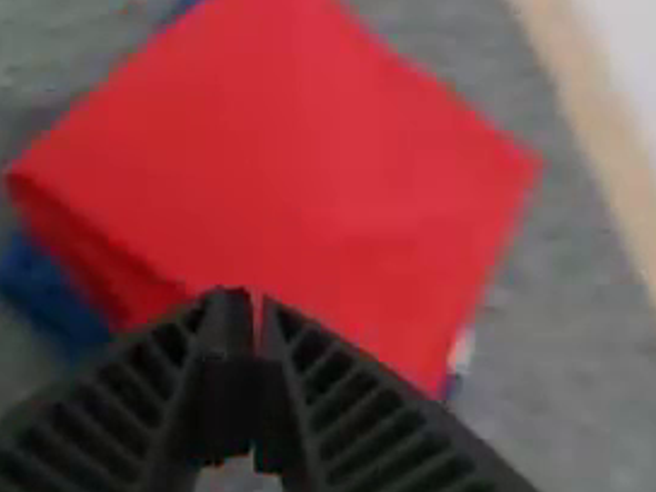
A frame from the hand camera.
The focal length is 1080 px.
So how far away from us is the red folded shirt @ 278,155 in this picture? (in mm)
363 millimetres.
Please report the distance between the lens and pixel 565,237. (in mm)
483 millimetres.
Let me know the depth of the blue folded shirt @ 25,271. (in mm)
328 millimetres.
How far is the red folded shirt @ 278,155 to the blue folded shirt @ 25,271? (in mm)
90 millimetres.
how far is pixel 546,293 from pixel 565,237 in real life
(in mm)
34 millimetres.
